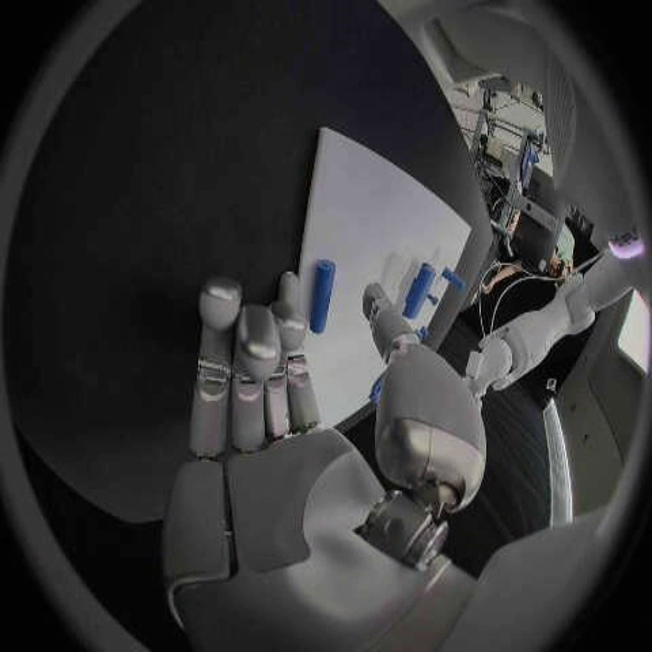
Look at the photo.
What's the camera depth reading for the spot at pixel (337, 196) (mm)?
126 millimeters
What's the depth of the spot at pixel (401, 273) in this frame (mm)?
224 millimeters
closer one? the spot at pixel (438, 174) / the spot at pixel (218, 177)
The spot at pixel (218, 177)
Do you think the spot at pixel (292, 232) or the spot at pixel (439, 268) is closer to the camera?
The spot at pixel (292, 232)
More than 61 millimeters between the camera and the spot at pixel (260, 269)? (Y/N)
Y
